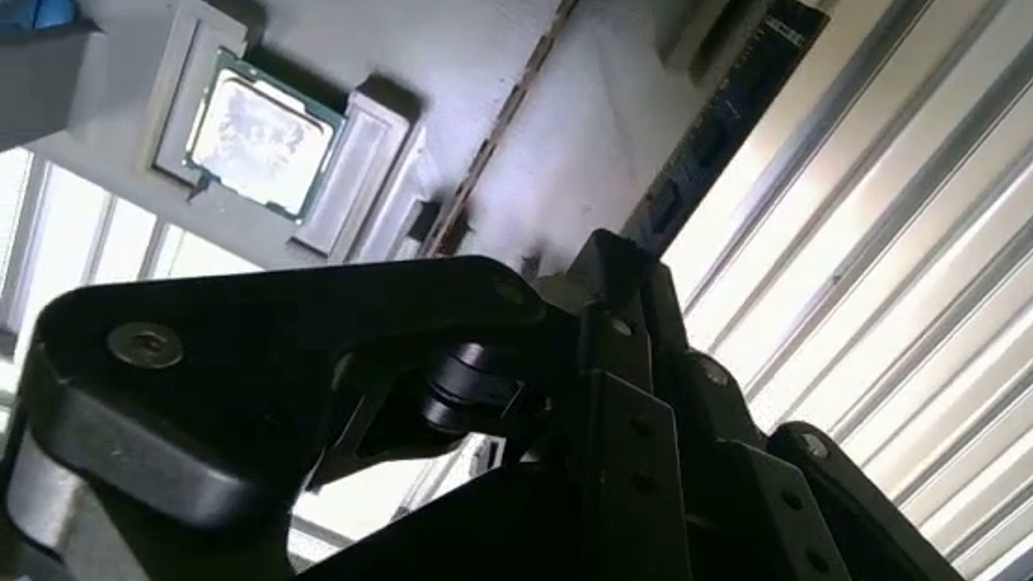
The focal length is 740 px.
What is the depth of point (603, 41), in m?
0.199
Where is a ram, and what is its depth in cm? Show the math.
Location: (736, 103)
Edges: (638, 243), (805, 5)
Size in pixels = √((805 - 638)² + (243 - 5)²) = 291 px
Real size ≈ 5.5 cm
Distance = focal length · real size / size in pixels = 740 · 5.5 / 291 = 14.0 cm
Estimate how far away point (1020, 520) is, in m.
0.287
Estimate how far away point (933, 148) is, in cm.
21.8
